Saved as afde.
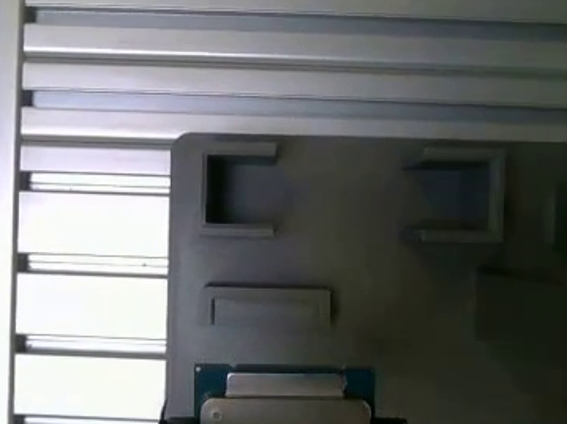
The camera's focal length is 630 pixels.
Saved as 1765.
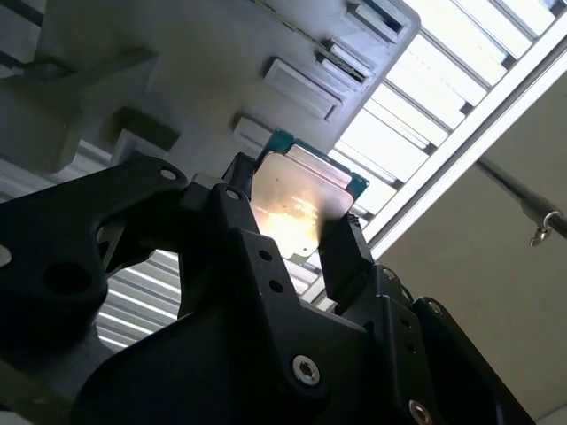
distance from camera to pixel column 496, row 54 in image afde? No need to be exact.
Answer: It's roughly 307 millimeters from the lens.
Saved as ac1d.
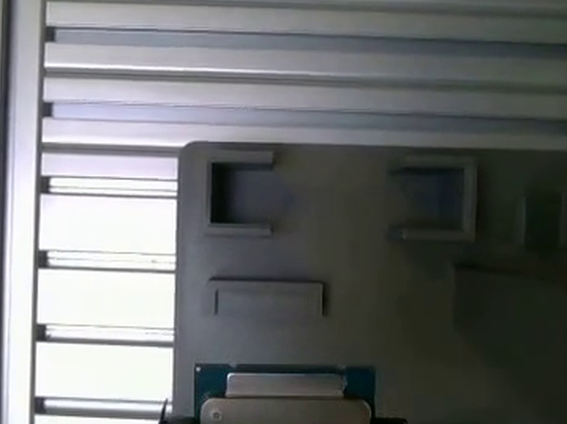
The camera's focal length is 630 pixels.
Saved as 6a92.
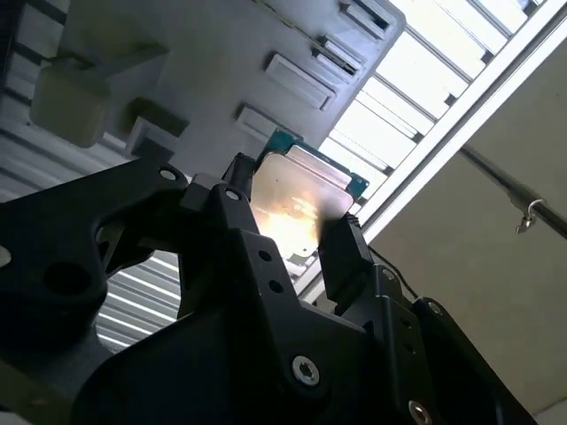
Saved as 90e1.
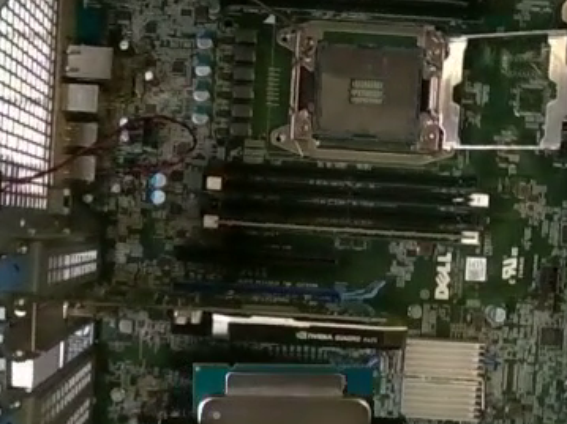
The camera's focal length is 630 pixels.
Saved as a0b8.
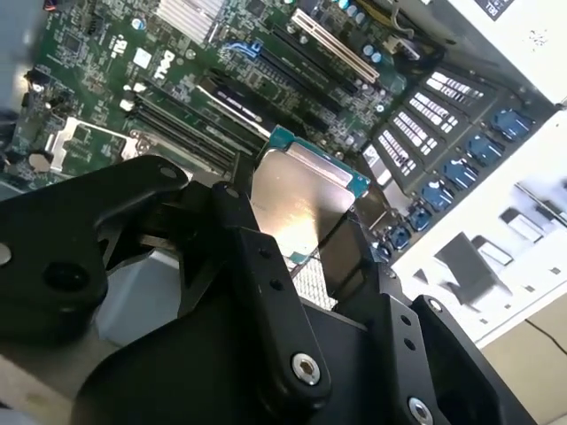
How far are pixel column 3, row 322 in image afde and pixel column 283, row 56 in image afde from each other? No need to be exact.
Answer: Best guess: 185 millimeters.
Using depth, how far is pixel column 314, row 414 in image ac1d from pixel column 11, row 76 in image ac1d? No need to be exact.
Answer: It's about 262 millimeters.
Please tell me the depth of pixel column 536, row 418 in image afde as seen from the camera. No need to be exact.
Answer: I'd say 298 millimeters.
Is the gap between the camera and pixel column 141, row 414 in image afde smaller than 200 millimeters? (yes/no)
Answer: No.
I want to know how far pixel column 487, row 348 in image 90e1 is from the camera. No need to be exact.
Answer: 360 millimeters.
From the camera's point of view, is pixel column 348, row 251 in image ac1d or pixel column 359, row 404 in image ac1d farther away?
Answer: Pixel column 348, row 251 in image ac1d is the more distant one.
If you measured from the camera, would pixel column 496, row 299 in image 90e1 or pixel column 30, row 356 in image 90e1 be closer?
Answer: It's pixel column 30, row 356 in image 90e1.
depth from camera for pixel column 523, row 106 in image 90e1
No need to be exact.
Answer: Somewhere near 366 millimeters.
